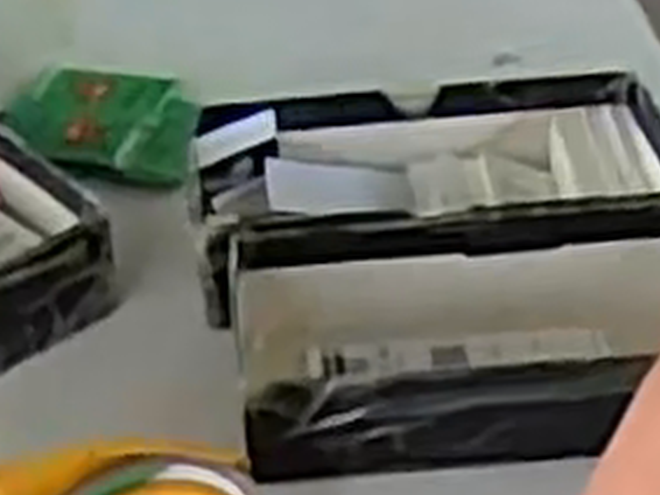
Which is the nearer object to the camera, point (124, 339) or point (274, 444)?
point (274, 444)

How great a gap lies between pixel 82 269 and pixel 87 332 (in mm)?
31

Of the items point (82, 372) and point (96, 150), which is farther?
point (96, 150)

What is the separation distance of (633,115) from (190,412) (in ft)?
0.801

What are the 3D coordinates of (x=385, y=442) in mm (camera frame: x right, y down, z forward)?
(22, 77, 671)

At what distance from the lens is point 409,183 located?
2.690ft

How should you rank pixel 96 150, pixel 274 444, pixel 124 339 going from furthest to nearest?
pixel 96 150, pixel 124 339, pixel 274 444

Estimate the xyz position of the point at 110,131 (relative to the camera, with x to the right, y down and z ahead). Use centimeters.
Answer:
(-11.0, -5.8, 84.7)

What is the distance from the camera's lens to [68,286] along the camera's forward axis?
2.365 feet

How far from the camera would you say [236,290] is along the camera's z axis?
0.728 meters

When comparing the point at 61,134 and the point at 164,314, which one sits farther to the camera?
the point at 61,134

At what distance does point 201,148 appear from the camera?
2.564 feet

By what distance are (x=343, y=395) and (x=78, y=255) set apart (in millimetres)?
139

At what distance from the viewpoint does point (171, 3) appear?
3.255 feet

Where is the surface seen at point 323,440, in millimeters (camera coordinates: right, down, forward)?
(-3, 76, 669)

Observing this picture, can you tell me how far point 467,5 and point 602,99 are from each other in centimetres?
20.4

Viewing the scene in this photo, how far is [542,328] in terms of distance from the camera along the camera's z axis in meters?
0.750

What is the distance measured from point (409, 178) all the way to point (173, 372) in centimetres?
15.6

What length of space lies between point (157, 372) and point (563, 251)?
185 mm

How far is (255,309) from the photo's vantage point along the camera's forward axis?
2.418ft

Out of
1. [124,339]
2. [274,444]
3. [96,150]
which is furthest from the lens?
[96,150]

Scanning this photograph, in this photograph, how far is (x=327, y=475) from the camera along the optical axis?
681 millimetres

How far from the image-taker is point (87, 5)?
97.6 centimetres
